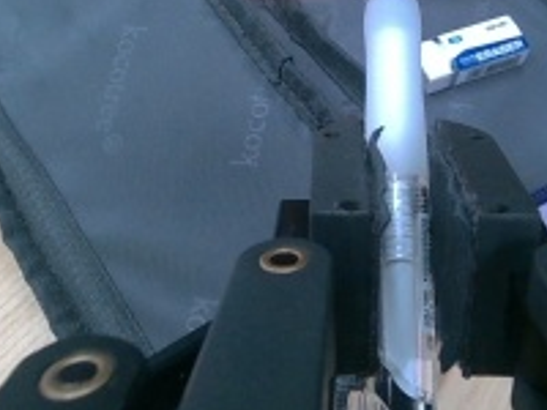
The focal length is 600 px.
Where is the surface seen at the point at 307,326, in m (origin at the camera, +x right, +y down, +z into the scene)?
(0.004, 0.013, 0.065)

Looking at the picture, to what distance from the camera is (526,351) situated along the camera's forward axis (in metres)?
0.08

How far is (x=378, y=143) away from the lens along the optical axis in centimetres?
10.5

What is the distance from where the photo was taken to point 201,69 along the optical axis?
0.20 metres

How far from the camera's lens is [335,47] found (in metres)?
0.23

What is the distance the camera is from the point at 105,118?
200 millimetres

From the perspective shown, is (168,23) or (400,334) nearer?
(400,334)

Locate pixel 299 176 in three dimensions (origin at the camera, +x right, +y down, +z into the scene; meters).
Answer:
(0.008, -0.009, 0.180)

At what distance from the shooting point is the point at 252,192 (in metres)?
0.18

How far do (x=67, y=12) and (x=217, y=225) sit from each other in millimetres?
95

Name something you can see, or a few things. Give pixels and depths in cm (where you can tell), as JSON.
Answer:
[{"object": "small white eraser", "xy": [477, 53], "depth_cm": 21.0}, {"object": "grey pencil case", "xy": [121, 110], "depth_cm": 19.9}, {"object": "clear pen", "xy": [392, 99]}]

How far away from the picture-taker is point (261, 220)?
0.18 meters

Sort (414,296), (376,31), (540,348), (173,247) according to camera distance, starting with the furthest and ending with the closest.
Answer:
(173,247)
(376,31)
(414,296)
(540,348)

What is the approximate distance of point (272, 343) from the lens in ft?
0.21

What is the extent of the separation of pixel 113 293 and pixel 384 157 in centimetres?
11.0

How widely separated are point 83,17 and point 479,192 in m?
0.17

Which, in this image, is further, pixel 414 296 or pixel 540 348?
pixel 414 296

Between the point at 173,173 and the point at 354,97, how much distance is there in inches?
2.89
